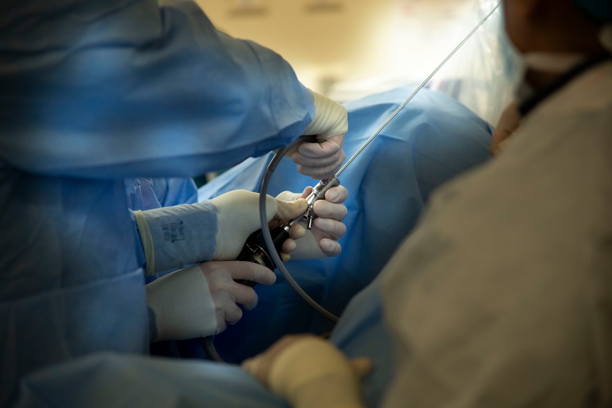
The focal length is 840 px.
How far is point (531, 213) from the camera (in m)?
0.773
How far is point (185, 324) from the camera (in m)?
1.148
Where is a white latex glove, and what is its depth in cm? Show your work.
Position in the image: (206, 228)
Edges: (143, 245), (306, 202)
Apparent size = √((306 - 143)² + (245 - 202)²) = 169 px
Physical size ≈ 24.0 cm
Distance from the camera = focal length × physical size / apparent size = 840 × 24.0 / 169 = 119.3 cm
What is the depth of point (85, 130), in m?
0.985
